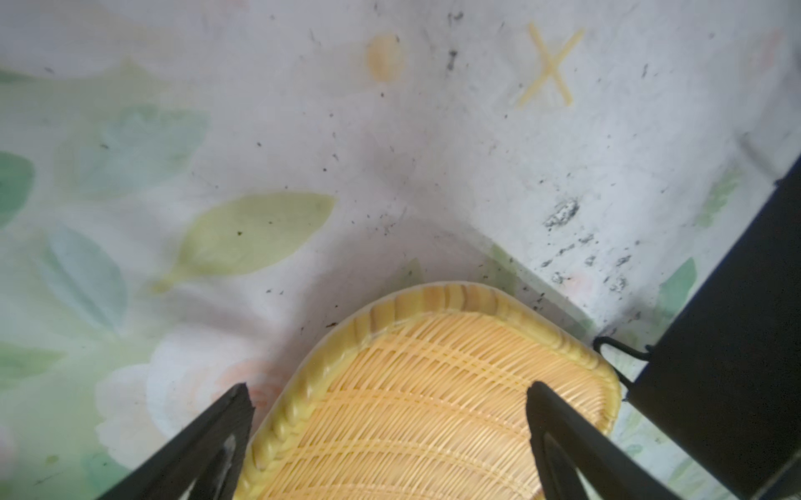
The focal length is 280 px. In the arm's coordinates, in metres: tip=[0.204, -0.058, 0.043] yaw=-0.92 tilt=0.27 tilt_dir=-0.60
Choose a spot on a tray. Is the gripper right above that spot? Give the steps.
Tray: at (433, 354)
Spot straight below the gripper: (373, 351)
Error right in the image ≈ 0.028 m
Error up in the image ≈ -0.010 m
Image right, in the arm's axes = (cos(yaw), sin(yaw)) = (cos(-0.92), sin(-0.92)) = (0.606, -0.796)
Image up, in the arm's axes = (-sin(yaw), cos(yaw)) = (0.796, 0.606)
Move = error right × image right + error up × image up = 0.028 × (0.606, -0.796) + (-0.010) × (0.796, 0.606) = (0.009, -0.028) m
New position = tip + move = (0.204, -0.058) + (0.009, -0.028) = (0.213, -0.086) m
Length of the move = √(0.009² + (-0.028)²) = 0.029 m
Lined up (within 0.02 m)? 0.029 ≥ 0.02, so no
